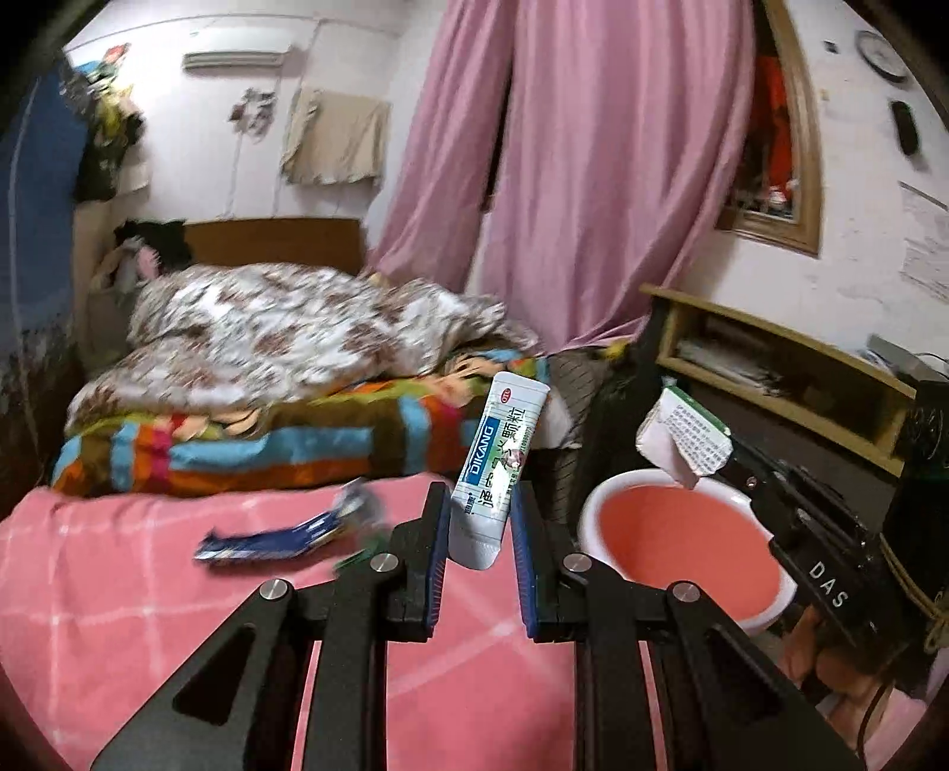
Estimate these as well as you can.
Q: To crop away whatever lies beyond the crumpled blue wrapper, on the side opposite the green-and-white paper packet @ (682, 436), which edge of the image would you trim, left or right?
Options: right | left
A: left
Q: Which way should the crumpled blue wrapper slide to reach the farther side edge of the photo, right or left?
Options: right | left
A: right
Q: A gripper starting at the camera moves straight at a fixed speed. Which of the crumpled blue wrapper or the green-and-white paper packet @ (682, 436) takes less time to reach?
Options: the crumpled blue wrapper | the green-and-white paper packet
A: the green-and-white paper packet
Q: If this photo were flipped top-to-bottom, on which side of centre would the green-and-white paper packet @ (682, 436) be: left or right?
Options: right | left
A: right
Q: Sorting objects by depth in ascending order, with depth measured from the camera, which comes first, the crumpled blue wrapper or the green-and-white paper packet @ (682, 436)?
Options: the green-and-white paper packet | the crumpled blue wrapper
A: the green-and-white paper packet
